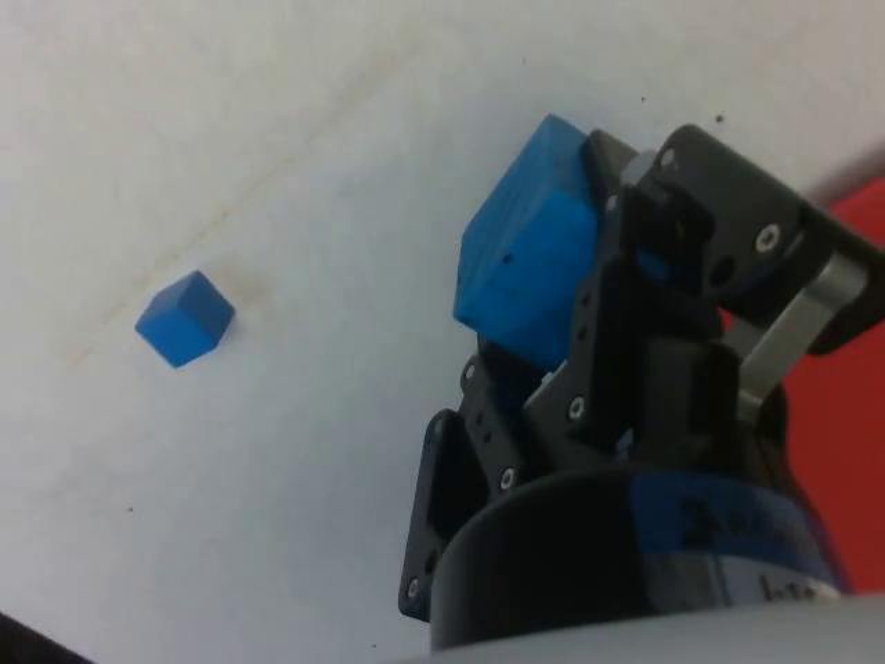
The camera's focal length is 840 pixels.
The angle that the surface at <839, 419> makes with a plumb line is 89 deg.
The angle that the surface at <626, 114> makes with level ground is 0 deg.
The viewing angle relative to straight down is 36 deg.
